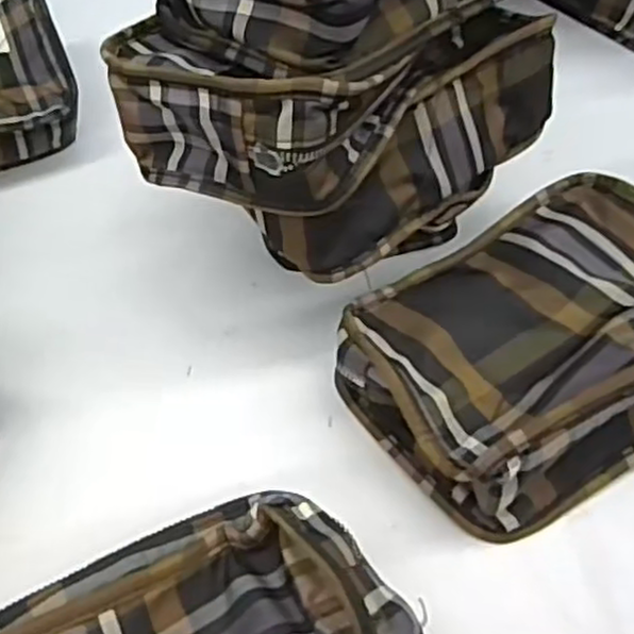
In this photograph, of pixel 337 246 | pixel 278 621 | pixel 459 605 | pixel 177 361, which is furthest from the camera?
pixel 177 361

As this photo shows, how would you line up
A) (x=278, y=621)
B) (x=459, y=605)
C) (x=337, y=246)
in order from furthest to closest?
1. (x=337, y=246)
2. (x=459, y=605)
3. (x=278, y=621)

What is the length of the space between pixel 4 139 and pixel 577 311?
0.390 metres

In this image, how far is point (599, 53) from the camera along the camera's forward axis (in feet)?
2.186

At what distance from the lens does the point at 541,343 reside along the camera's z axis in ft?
1.184

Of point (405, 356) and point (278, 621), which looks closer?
point (278, 621)

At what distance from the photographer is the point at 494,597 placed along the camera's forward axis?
32.0cm

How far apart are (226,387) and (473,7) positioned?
0.733ft

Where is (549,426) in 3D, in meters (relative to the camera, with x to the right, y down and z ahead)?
(0.090, 0.042, 0.308)

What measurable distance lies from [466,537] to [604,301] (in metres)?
0.131

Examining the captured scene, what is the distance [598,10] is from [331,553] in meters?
0.599

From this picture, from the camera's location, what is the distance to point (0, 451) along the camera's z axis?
1.196ft

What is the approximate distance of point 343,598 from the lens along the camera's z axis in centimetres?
26.7

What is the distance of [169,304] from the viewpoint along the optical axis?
1.445 feet

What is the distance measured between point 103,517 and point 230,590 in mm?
91

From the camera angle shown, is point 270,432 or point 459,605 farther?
point 270,432

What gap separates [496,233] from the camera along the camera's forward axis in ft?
1.374

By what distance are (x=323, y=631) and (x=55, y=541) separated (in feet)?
0.465

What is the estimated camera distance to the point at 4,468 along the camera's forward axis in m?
0.359

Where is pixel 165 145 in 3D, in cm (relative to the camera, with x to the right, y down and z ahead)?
(-7.3, -8.3, 34.8)

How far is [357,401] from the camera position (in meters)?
0.383

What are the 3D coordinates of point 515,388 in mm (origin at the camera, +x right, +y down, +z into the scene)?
(86, 31, 344)

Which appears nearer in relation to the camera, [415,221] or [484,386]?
[484,386]
